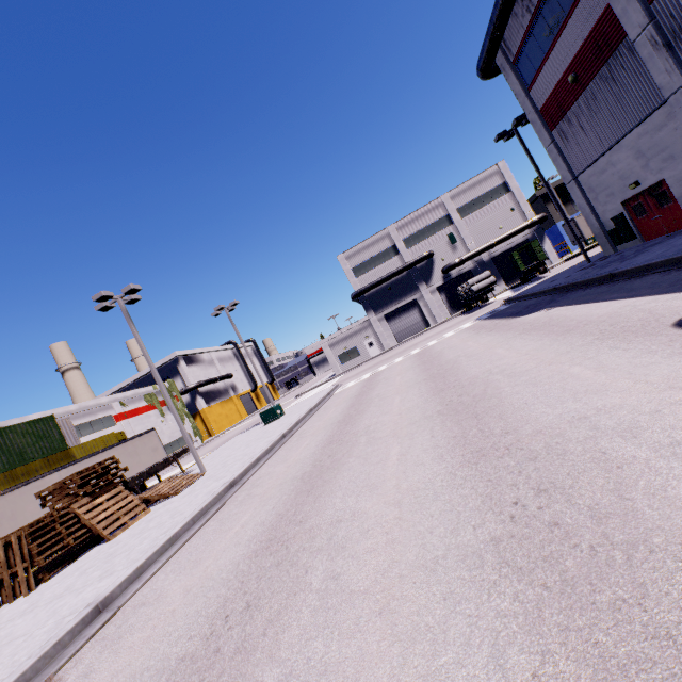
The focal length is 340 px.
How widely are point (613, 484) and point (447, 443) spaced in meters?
2.96

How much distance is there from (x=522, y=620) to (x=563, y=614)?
10.6 inches

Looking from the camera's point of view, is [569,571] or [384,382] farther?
[384,382]

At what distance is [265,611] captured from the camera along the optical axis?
3.97 meters

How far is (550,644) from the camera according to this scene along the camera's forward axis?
2156mm

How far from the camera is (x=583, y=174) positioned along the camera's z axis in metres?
19.1

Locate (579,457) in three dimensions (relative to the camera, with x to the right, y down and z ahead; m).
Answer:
(2.66, 1.30, 3.80)

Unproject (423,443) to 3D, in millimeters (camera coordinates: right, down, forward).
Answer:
(1595, 1986, 6586)

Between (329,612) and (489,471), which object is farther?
(489,471)

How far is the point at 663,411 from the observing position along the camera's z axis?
3842 mm

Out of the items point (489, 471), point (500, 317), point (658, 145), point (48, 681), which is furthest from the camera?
point (500, 317)

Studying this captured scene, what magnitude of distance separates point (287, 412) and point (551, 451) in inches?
954

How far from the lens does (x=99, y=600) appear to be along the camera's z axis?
249 inches

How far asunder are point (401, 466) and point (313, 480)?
2634 millimetres

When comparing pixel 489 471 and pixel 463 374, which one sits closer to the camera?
pixel 489 471

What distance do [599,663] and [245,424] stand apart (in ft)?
161

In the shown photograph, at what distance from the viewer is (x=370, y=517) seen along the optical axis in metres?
4.86

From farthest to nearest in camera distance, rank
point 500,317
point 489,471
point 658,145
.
point 500,317
point 658,145
point 489,471

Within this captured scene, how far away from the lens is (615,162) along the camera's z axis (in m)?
16.7

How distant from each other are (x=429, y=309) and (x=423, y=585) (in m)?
45.6

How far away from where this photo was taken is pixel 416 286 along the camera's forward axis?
47.0m

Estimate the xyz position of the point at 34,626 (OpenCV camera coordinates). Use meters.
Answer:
(-6.15, 5.72, 6.85)

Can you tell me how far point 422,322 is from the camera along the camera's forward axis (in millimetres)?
47312
